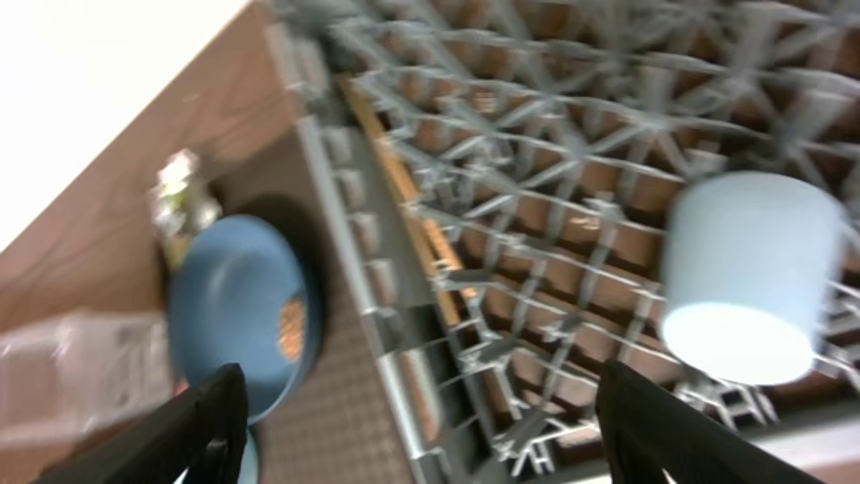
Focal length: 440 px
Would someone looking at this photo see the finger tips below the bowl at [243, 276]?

Yes.

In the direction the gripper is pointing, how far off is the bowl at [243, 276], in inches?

Approx. 13.9 in.

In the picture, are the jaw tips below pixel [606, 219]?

Yes.

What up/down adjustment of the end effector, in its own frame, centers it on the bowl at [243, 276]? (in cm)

Move the gripper 16.8 cm down.

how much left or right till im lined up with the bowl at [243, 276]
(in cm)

It's 20.6 cm left.

